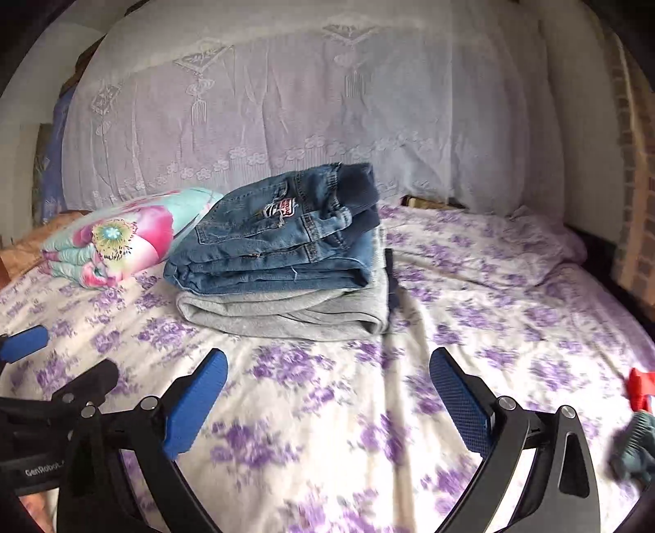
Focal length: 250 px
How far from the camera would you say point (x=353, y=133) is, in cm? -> Depth: 53.1 cm.
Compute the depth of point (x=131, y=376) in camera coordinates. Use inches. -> Somewhere near 6.9 in.
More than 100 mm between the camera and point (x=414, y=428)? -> Yes
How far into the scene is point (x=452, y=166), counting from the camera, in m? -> The camera is 0.516 m from point (x=452, y=166).
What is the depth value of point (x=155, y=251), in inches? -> Point (x=155, y=251) sits about 15.4 in away.
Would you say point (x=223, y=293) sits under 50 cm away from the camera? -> Yes
